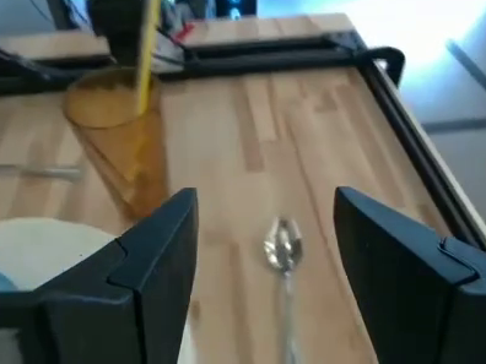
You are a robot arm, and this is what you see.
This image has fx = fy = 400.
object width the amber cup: 73mm.
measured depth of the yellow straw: 370mm.
